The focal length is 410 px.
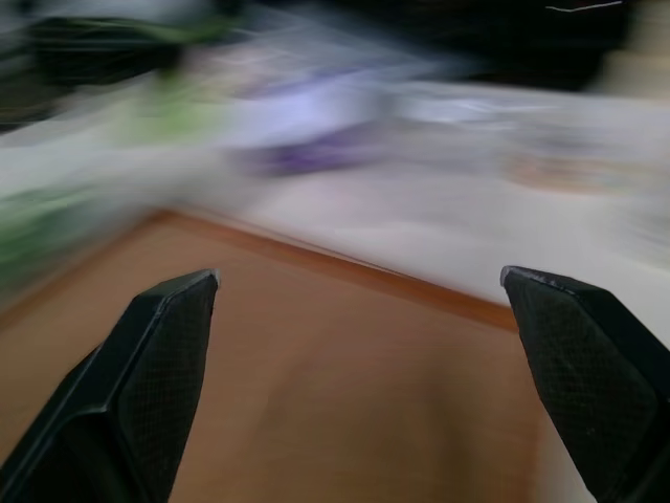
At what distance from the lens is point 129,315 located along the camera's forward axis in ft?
0.228

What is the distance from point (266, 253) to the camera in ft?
1.073

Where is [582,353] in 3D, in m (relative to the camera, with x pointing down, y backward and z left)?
(0.018, -0.070, -0.043)

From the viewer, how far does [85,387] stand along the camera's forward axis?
57 mm

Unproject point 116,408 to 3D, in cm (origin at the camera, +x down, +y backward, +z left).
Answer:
(2.1, -5.6, 2.9)

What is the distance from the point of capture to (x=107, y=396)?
56 millimetres

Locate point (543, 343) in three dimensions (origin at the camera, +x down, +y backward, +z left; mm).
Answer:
(19, -84, -44)

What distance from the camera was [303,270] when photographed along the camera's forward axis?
301 millimetres

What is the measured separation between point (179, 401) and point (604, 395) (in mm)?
72

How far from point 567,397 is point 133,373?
74 mm

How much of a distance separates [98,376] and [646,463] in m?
0.079

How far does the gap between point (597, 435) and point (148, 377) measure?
0.073m

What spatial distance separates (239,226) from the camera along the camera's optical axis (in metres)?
0.366

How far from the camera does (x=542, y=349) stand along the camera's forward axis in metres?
0.084

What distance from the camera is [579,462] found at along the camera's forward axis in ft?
0.235

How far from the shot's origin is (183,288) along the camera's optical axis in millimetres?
80

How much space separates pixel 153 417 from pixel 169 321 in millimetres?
16
